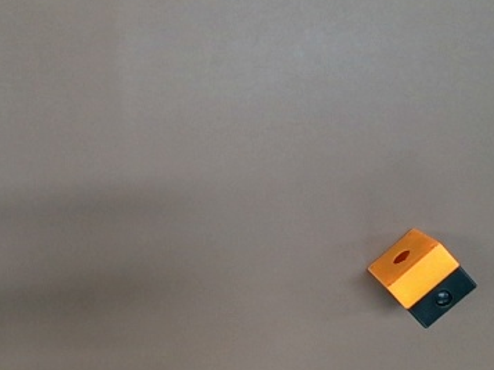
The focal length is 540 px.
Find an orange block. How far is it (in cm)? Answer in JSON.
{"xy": [417, 263], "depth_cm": 55.3}
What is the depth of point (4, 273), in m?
0.637
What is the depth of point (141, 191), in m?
0.615
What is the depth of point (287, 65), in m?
0.582
